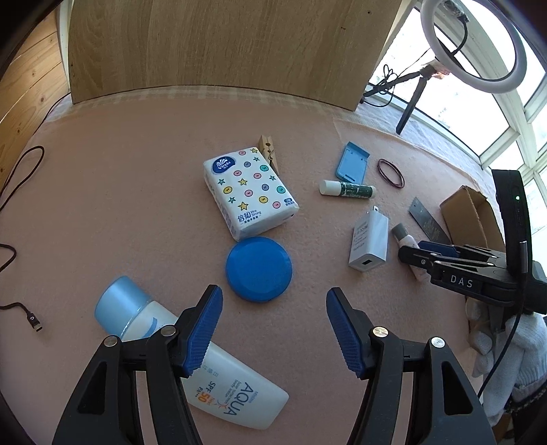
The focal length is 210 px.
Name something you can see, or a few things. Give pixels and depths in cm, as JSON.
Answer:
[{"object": "blue lid", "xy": [258, 268], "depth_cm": 15.3}, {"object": "sunscreen bottle", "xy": [229, 383], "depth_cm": 10.4}]

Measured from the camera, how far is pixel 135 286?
0.12m

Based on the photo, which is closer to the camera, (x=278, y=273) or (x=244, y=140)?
(x=278, y=273)

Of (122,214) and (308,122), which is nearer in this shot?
(122,214)

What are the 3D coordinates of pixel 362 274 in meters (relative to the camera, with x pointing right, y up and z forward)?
(0.086, -0.040, 0.190)

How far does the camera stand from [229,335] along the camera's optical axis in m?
0.14

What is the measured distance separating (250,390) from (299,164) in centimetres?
22.2

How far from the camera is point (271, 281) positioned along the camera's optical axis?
0.499ft

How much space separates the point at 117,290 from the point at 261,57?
35.1 centimetres

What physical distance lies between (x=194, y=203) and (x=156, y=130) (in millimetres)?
124

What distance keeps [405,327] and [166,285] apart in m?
0.23

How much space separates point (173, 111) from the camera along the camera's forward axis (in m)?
0.23

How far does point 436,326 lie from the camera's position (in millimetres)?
186

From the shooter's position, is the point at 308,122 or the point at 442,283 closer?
the point at 442,283

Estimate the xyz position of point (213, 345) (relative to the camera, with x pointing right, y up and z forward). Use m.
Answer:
(-0.040, -0.073, 0.119)

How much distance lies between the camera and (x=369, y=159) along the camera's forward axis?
0.28 m

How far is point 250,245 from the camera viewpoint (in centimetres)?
15.9

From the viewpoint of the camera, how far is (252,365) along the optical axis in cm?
13.4
